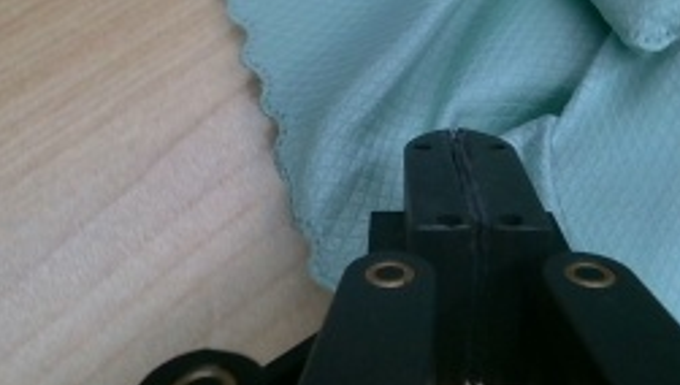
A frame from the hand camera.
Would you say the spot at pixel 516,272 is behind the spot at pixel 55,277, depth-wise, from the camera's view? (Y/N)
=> N.
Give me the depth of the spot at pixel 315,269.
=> Approximately 118 mm.
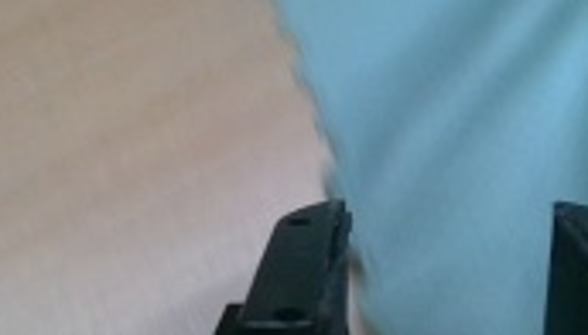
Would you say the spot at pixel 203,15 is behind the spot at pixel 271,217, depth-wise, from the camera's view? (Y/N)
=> Y.
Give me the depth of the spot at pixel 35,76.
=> Approximately 160 mm.
